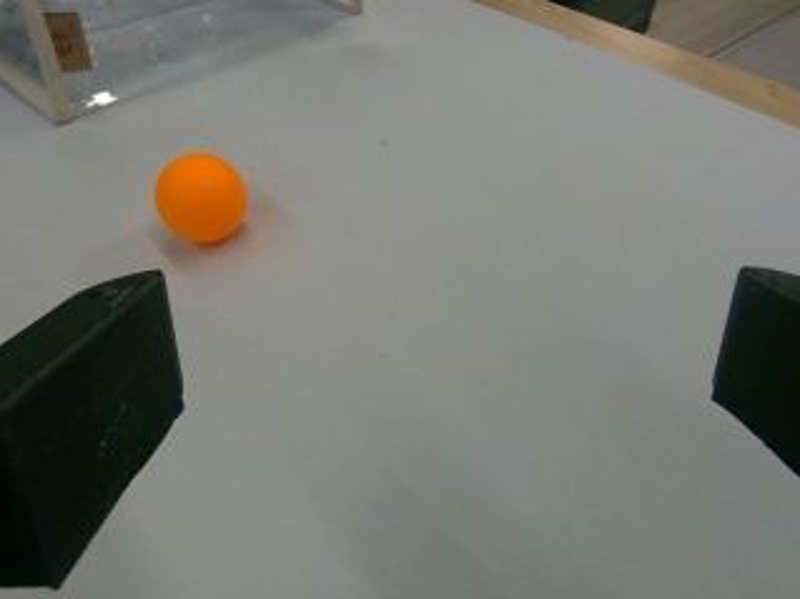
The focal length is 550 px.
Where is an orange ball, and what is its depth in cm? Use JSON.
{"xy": [199, 191], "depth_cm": 23.5}
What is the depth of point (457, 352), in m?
0.219
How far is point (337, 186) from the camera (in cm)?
28.7
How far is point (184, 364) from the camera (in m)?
0.212
